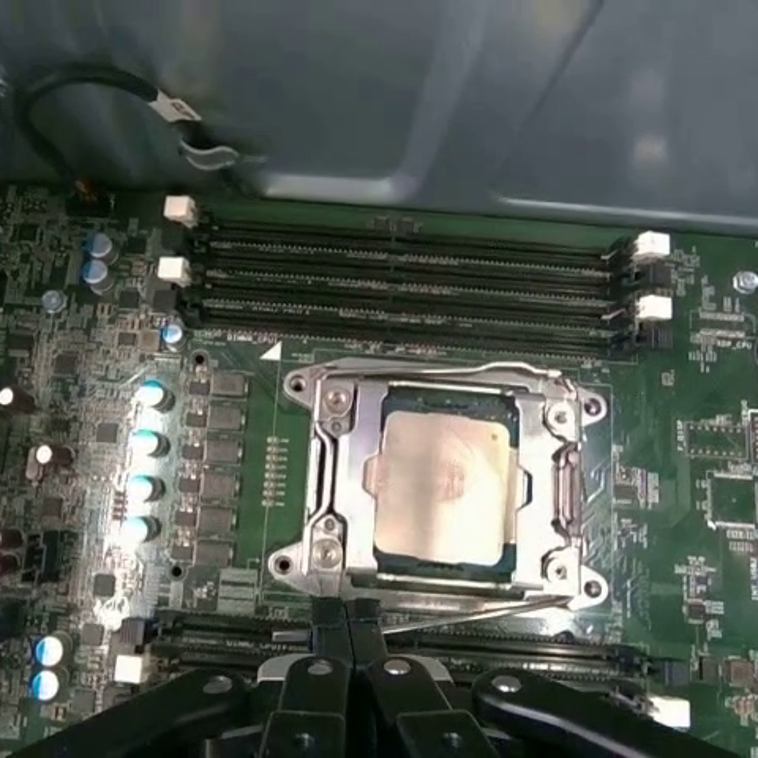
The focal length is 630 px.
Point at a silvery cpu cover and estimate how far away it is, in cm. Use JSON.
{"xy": [338, 476], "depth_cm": 18.9}
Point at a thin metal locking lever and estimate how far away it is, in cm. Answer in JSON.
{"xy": [484, 615], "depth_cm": 18.6}
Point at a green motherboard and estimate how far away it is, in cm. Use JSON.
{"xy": [735, 476], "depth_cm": 19.6}
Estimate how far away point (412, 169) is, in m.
0.194
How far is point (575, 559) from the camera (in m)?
0.186
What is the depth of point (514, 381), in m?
0.199
